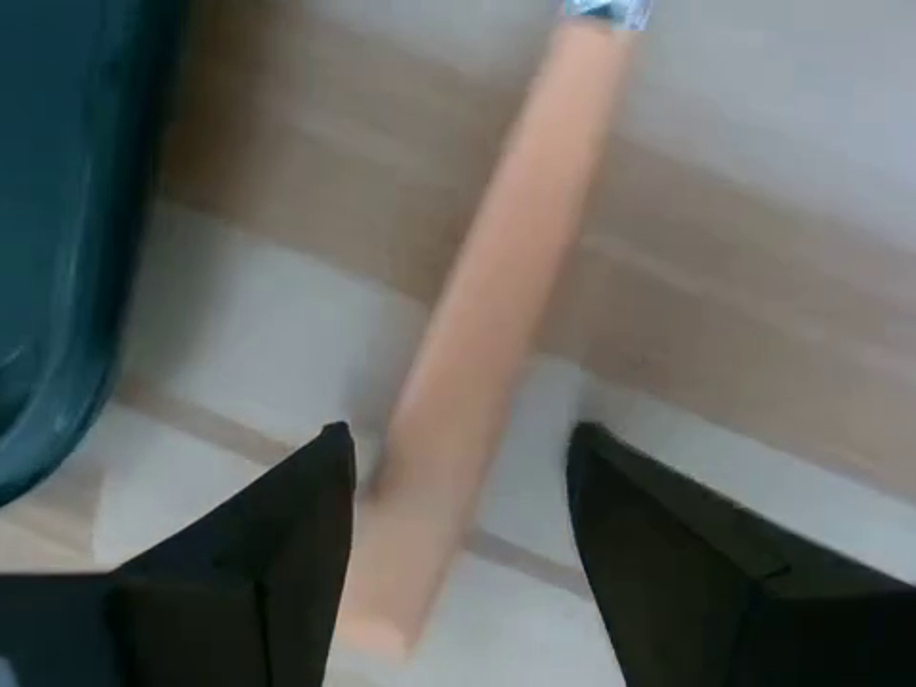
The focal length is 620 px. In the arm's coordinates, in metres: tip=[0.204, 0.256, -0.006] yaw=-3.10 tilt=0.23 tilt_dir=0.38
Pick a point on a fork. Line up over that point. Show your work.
Fork: pixel (497, 306)
Spot straight below the gripper: (460, 450)
Gap right in the image: about 0.004 m
Gap up in the image: about 0.027 m
Image right, in the arm's axes = (cos(yaw), sin(yaw)) = (cos(-3.10), sin(-3.10)) = (-0.999, -0.042)
Image up, in the arm's axes = (-sin(yaw), cos(yaw)) = (0.042, -0.999)
Move = gap right * image right + gap up * image up = 0.004 * (-0.999, -0.042) + 0.027 * (0.042, -0.999) = (-0.003, -0.027) m
Target = tip + move = (0.204, 0.256) + (-0.003, -0.027) = (0.201, 0.229) m
Distance to move = sqrt((-0.003)^2 + (-0.027)^2) = 0.027 m
Lined up to begin with (within 0.02 m)? 0.027 >= 0.02, so no
